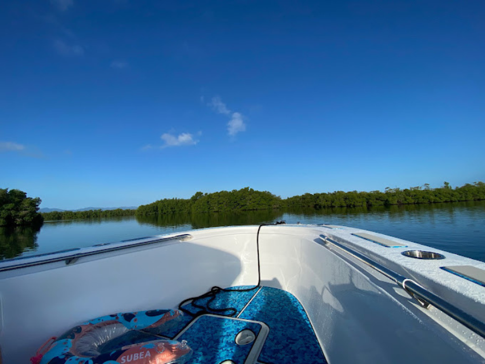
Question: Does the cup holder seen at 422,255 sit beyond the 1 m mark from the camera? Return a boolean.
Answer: false

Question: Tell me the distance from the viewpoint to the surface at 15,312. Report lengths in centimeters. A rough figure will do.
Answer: It's roughly 65 cm from the lens.

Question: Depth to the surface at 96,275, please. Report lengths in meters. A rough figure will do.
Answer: 0.81 m.

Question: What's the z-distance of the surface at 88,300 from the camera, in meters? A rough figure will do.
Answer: Roughly 0.78 m from the viewpoint.

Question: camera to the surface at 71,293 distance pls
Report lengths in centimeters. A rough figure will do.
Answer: It's roughly 76 cm from the lens.

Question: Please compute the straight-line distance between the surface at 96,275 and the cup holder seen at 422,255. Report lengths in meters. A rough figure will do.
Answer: About 0.92 m, straight-line.

